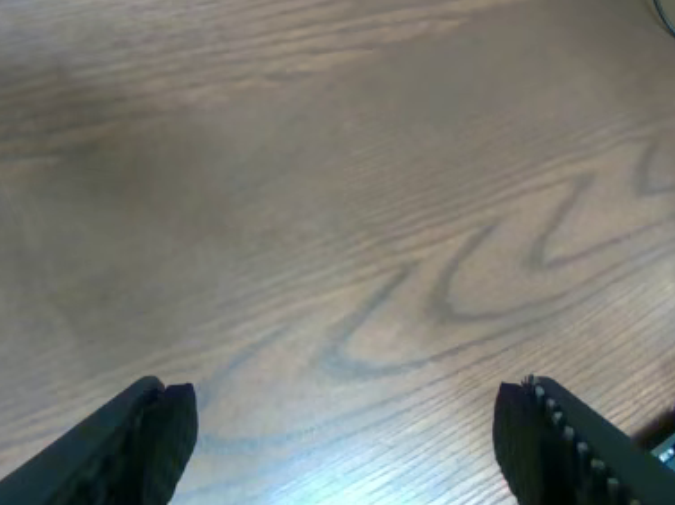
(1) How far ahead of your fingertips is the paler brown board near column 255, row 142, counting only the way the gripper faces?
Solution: Looks like 36.9 cm.
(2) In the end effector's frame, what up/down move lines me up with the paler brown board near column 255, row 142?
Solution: You'd move 8.8 cm down.
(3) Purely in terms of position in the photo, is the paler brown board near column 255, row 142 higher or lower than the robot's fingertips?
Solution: In the photo, the paler brown board near column 255, row 142 appears higher than the robot's fingertips.
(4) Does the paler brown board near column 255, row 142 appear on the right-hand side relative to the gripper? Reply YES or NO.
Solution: NO
